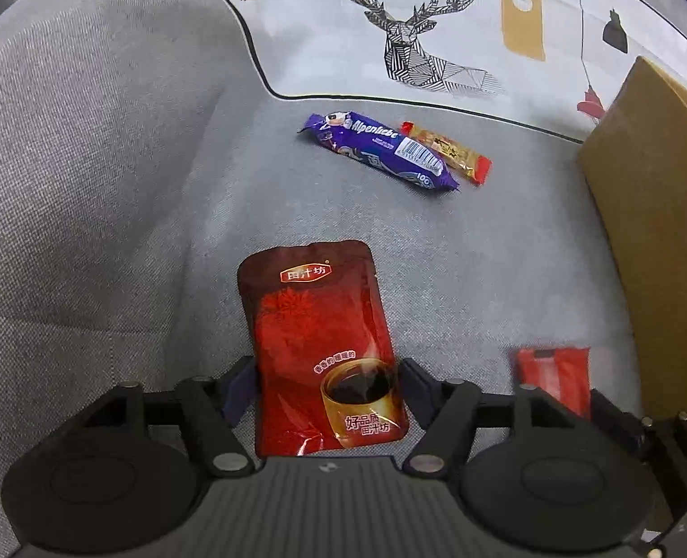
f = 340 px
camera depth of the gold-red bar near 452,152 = 21.7 cm.
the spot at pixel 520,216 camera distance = 21.3 cm.
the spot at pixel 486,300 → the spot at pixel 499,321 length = 1.4 cm.
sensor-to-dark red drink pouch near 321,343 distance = 15.0 cm.
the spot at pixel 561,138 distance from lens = 26.0 cm.
